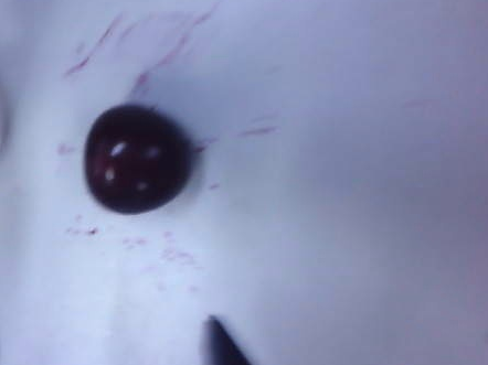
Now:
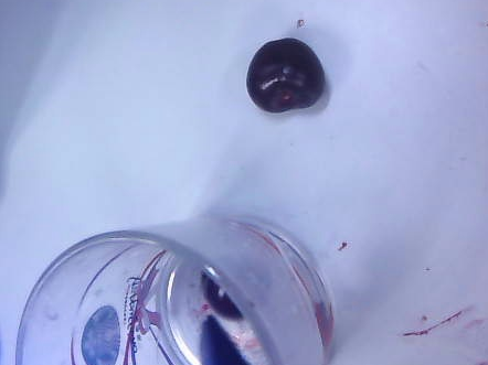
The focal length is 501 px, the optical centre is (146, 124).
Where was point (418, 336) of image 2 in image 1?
[80, 69]
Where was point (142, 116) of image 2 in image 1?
out of view
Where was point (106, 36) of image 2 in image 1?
out of view
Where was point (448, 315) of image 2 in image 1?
[102, 34]
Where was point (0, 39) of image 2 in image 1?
out of view
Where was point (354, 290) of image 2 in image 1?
[12, 43]
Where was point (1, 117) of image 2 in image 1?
out of view
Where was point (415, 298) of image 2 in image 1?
[68, 27]
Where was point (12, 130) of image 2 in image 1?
out of view
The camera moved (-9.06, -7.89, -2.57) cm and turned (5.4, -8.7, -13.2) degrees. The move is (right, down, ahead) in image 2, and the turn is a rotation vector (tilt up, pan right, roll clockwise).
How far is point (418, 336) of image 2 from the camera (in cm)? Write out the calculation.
Match in image 1: (80, 69)
Lens distortion: small
Corrected for the turn = (80, 69) rotated by (-5.4, 8.7, 13.2) degrees = (165, 112)
Parallax in x = 165 - 418 = -253 px
Pixels from centre = 165 - 146 = 19 px
Depth = (focal length * move right - pixels from centre * move ahead) / parallax = (501 * (-9.06) - 19 * (-2.57)) / (-253) = (-4539.06 - (-48.83)) / (-253) = -4490.23 / (-253) = 17.7 cm
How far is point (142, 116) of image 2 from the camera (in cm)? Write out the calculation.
Match in image 1: out of view, so can't triangulate
Estimated depth ~ 23.5 cm
